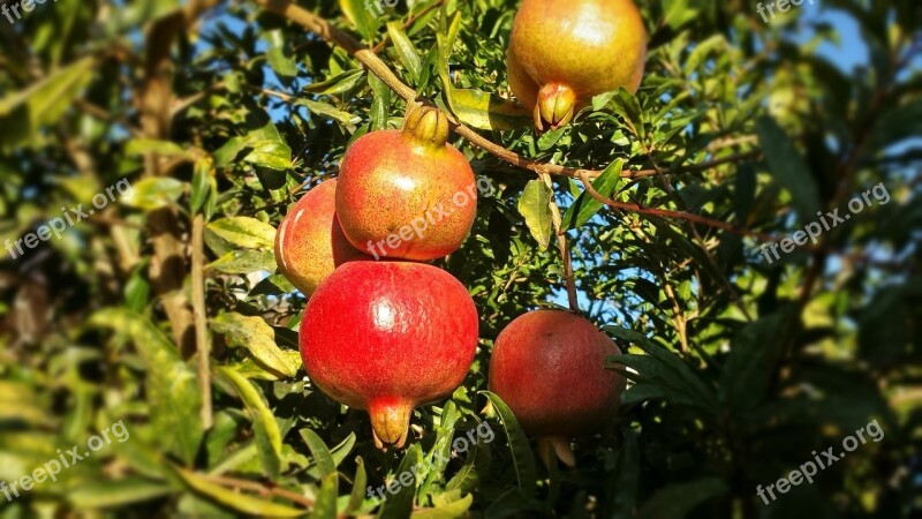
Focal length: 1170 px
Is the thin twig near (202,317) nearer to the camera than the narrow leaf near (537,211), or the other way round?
The closer one is the thin twig.
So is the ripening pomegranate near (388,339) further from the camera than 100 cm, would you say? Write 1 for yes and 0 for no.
0
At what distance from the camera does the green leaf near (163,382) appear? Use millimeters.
Its depth is about 488 mm.
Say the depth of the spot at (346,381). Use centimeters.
Estimated at 59.5 cm.
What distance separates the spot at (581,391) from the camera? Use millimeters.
I'd estimate 668 mm.
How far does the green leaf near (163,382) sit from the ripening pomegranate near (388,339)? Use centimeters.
Around 13.3 cm, point to point.
